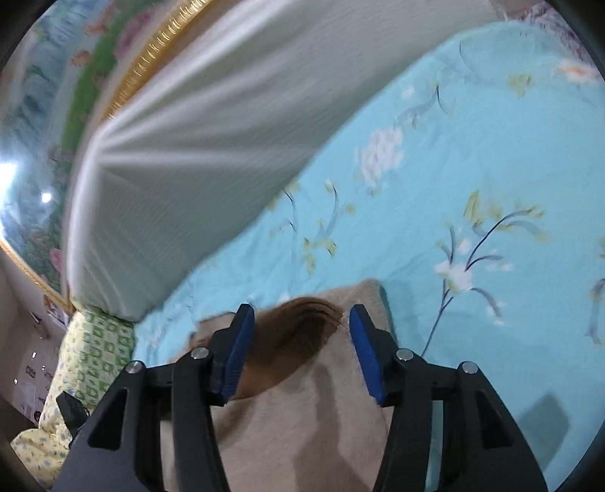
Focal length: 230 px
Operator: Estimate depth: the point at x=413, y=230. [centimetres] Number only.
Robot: 17.7
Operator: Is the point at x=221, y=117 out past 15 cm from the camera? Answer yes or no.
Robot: Yes
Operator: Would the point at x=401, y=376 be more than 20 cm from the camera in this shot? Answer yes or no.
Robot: No
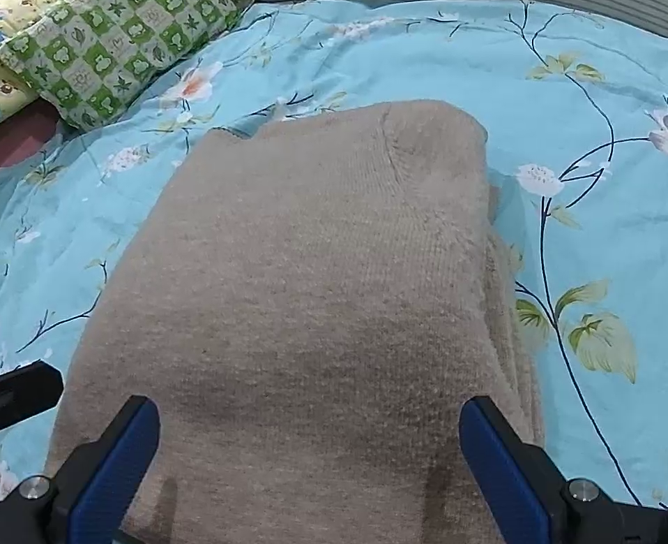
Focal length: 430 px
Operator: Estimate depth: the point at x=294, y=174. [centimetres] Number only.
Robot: 22.1
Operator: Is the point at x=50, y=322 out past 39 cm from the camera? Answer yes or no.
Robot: No
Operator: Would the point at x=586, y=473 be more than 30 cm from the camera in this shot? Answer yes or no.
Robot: No
